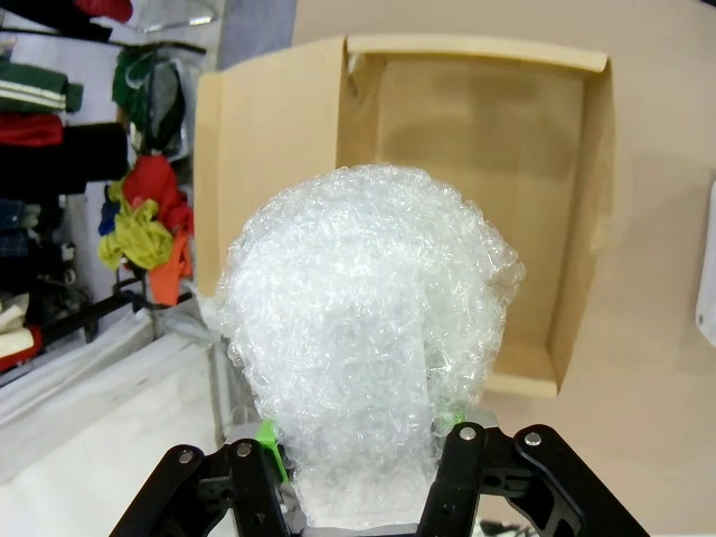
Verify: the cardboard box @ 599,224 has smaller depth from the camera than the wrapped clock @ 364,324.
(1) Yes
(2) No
(2) No
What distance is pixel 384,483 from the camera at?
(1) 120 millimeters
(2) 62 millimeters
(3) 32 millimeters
(1) 120 millimeters
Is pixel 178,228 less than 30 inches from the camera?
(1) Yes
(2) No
(2) No
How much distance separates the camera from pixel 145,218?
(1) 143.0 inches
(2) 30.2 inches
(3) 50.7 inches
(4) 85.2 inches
(3) 50.7 inches
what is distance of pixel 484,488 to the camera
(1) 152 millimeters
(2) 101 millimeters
(2) 101 millimeters
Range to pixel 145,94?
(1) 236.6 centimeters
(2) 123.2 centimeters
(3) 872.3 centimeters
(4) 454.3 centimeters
(2) 123.2 centimeters
